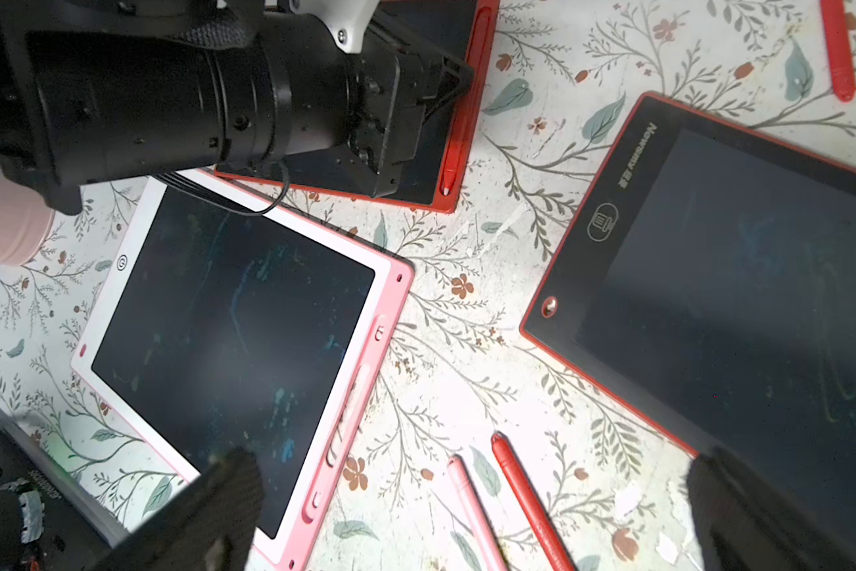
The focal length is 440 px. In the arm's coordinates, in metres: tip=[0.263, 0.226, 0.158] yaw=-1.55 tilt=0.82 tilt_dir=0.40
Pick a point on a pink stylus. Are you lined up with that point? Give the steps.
Pink stylus: pixel (486, 539)
Where the gripper would land if it went straight down: (587, 410)
Error right in the picture ≈ -0.053 m
Error up in the picture ≈ -0.060 m
Picture right, in the arm's axes = (cos(yaw), sin(yaw)) = (cos(-1.55), sin(-1.55)) = (0.021, -1.000)
Picture up, in the arm's axes = (-sin(yaw), cos(yaw)) = (1.000, 0.021)
Move = error right × picture right + error up × picture up = -0.053 × (0.021, -1.000) + (-0.060) × (1.000, 0.021) = (-0.061, 0.052) m
Goal = tip + move = (0.263, 0.226) + (-0.061, 0.052) = (0.202, 0.278) m
Distance to move = √((-0.061)² + 0.052²) = 0.080 m
Lined up (within 0.02 m)? 0.080 ≥ 0.02, so no
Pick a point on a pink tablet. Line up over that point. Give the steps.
Pink tablet: pixel (378, 325)
Where the gripper would land if it went straight down: (587, 410)
Error right in the picture ≈ -0.126 m
Error up in the picture ≈ 0.042 m
Picture right, in the arm's axes = (cos(yaw), sin(yaw)) = (cos(-1.55), sin(-1.55)) = (0.021, -1.000)
Picture up, in the arm's axes = (-sin(yaw), cos(yaw)) = (1.000, 0.021)
Move = error right × picture right + error up × picture up = -0.126 × (0.021, -1.000) + 0.042 × (1.000, 0.021) = (0.039, 0.127) m
Goal = tip + move = (0.263, 0.226) + (0.039, 0.127) = (0.302, 0.353) m
Distance to move = √(0.039² + 0.127²) = 0.133 m
Lined up to begin with (within 0.02 m)? 0.133 ≥ 0.02, so no
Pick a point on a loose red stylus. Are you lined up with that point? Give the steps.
Loose red stylus: pixel (542, 523)
Where the gripper would land if it went straight down: (587, 410)
Error right in the picture ≈ -0.024 m
Error up in the picture ≈ -0.050 m
Picture right, in the arm's axes = (cos(yaw), sin(yaw)) = (cos(-1.55), sin(-1.55)) = (0.021, -1.000)
Picture up, in the arm's axes = (-sin(yaw), cos(yaw)) = (1.000, 0.021)
Move = error right × picture right + error up × picture up = -0.024 × (0.021, -1.000) + (-0.050) × (1.000, 0.021) = (-0.051, 0.023) m
Goal = tip + move = (0.263, 0.226) + (-0.051, 0.023) = (0.212, 0.249) m
Distance to move = √((-0.051)² + 0.023²) = 0.056 m
Lined up (within 0.02 m)? 0.056 ≥ 0.02, so no
